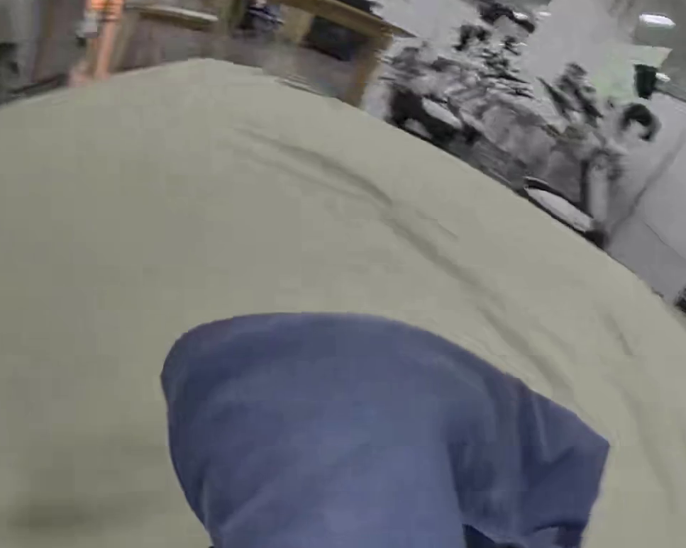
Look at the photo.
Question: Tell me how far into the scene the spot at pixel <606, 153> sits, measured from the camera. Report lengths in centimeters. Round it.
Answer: about 223 cm

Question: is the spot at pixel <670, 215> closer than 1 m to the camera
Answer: no

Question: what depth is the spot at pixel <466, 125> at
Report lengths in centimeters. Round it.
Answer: about 459 cm

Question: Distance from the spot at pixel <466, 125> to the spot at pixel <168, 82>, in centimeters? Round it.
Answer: about 457 cm

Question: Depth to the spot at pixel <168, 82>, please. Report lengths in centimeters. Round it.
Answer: about 64 cm

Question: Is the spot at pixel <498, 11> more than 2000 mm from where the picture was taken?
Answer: yes

